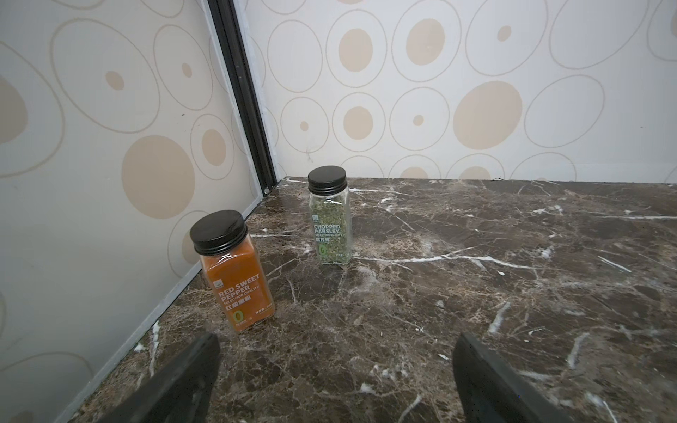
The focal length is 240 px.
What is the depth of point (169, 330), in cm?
24.4
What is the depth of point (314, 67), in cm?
43.1
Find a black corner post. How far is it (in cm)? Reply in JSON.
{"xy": [233, 63], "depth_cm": 42.7}
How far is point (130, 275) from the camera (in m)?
0.29
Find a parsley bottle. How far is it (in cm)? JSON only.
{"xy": [328, 182], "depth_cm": 24.1}
